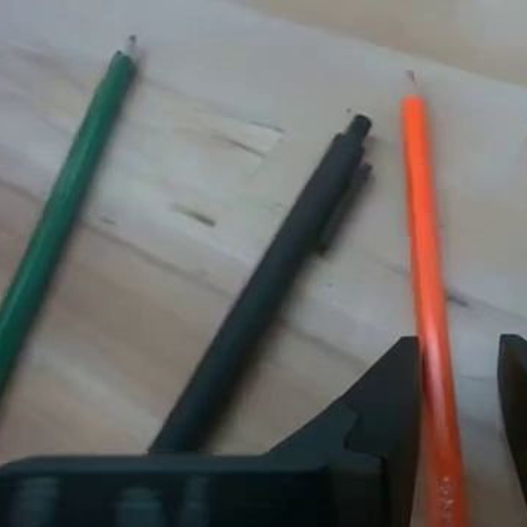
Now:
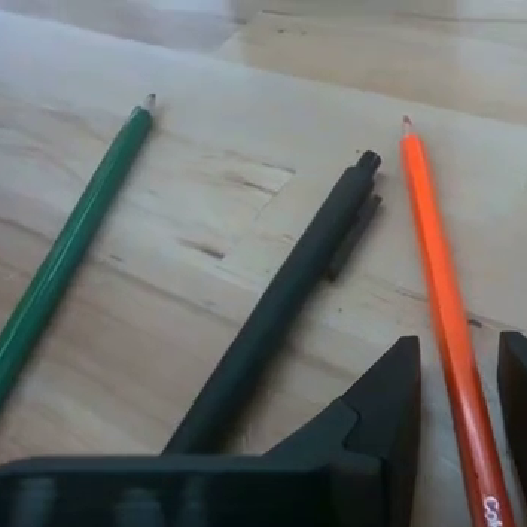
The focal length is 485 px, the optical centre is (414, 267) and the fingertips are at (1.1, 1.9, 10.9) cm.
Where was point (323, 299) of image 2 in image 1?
[314, 273]
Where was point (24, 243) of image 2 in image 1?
[14, 201]
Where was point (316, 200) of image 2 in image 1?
[306, 167]
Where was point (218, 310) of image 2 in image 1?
[211, 280]
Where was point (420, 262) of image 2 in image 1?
[408, 239]
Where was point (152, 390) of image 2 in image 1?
[151, 358]
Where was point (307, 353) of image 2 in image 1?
[298, 327]
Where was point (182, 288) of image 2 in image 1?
[175, 255]
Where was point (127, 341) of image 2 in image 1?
[126, 308]
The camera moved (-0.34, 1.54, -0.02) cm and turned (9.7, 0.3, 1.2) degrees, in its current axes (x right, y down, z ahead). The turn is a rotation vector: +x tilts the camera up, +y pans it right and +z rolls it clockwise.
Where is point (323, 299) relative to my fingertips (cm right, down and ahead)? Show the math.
Same point in image 1: (314, 273)
Lens distortion: small
With the camera's turn undone = (314, 273) rotated by (-9.7, -0.3, -1.2) degrees = (311, 358)
Parallax in y = 358 - 299 = 59 px
Pixels from centre = 358 - 267 = 91 px
Depth = (focal length · move down - pixels from centre · move ahead) / parallax = (485 · 1.54 - 91 · (-0.02)) / 59 = (746.9 - (-1.82)) / 59 = 748.72 / 59 = 12.7 cm
Right of the camera = (x - centre x) · depth / focal length = (323 - 414) · 12.7 / 485 = -2.4 cm
Down from the camera = (y - centre y) · depth / focal length = (299 - 267) · 12.7 / 485 = 0.8 cm
Offset = (right, down, depth) - fingertips = (-2.4, 0.8, 12.7) - (1.1, 1.9, 10.9) = (-3.5, -1.1, 1.8) cm
If I closed now, would that point be between the fingertips? no
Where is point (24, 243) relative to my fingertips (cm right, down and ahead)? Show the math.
Same point in image 1: (14, 201)
Lens distortion: small
With the camera's turn undone = (14, 201) rotated by (-9.7, -0.3, -1.2) degrees = (12, 292)
Parallax in y = 292 - 243 = 49 px
Pixels from centre = 292 - 267 = 25 px
Depth = (focal length · move down - pixels from centre · move ahead) / parallax = (485 · 1.54 - 25 · (-0.02)) / 49 = (746.9 - (-0.5)) / 49 = 747.4 / 49 = 15.3 cm
Right of the camera ≈ -12.5 cm
Down from the camera ≈ -0.8 cm
Offset = (right, down, depth) - fingertips = (-12.5, -0.8, 15.3) - (1.1, 1.9, 10.9) = (-13.6, -2.7, 4.4) cm
If I closed now, would that point be between the fingertips? no
